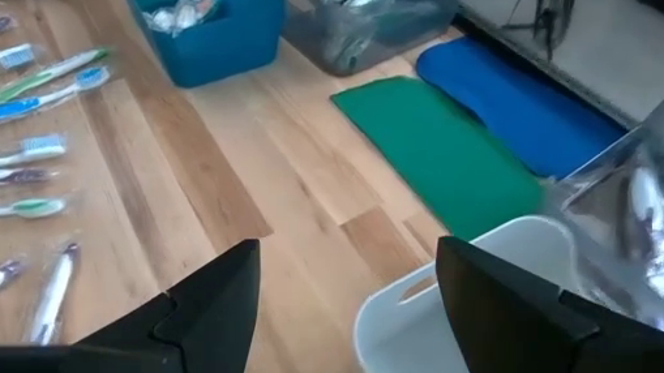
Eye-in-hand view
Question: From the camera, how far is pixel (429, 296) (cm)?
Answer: 24.7 cm

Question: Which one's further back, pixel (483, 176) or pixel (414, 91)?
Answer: pixel (414, 91)

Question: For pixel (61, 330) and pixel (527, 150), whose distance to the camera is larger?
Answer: pixel (527, 150)

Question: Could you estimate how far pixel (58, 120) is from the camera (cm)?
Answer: 35.7 cm

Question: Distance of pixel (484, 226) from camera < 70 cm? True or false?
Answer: true

